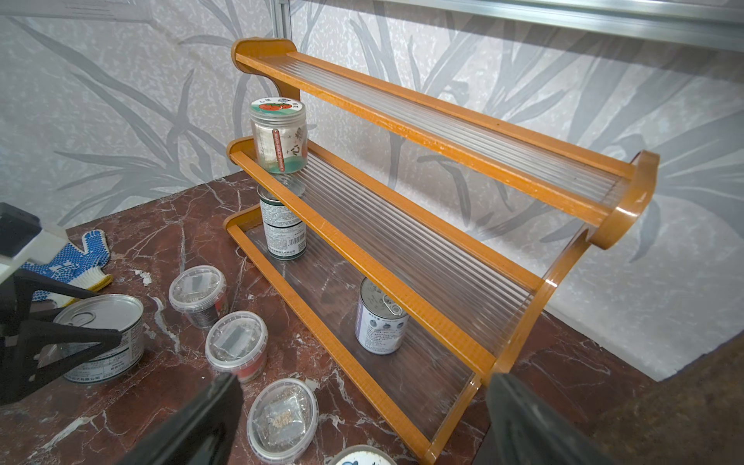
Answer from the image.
What's the planar correction from the current tool axis to the white-lidded jar at [277, 113]? [centimetres] Roughly is fine.
Answer: 13 cm left, then 6 cm up
Could you tell me how far to the left or right the jar lid at [238, 334] is from the fingers? [centimetres] Roughly is fine.
Answer: 16 cm left
Quick check: fingertips to the jar lid at [238, 334], along the approach axis, how far? [centimetres] Roughly is fine.
Answer: 18 cm
I need to line up with the silver labelled tin can at [381, 315]. How far sideways? [centimetres] Roughly is fine.
Answer: 2 cm right
how far forward along the gripper's pointing direction is the white-lidded jar at [277, 113] relative to the finger tips
[centimetres] Roughly is fine.
Answer: 34 cm
how far do I still have to push forward to be even with the silver labelled tin can at [381, 315]
[centimetres] Roughly is fine.
Answer: 18 cm
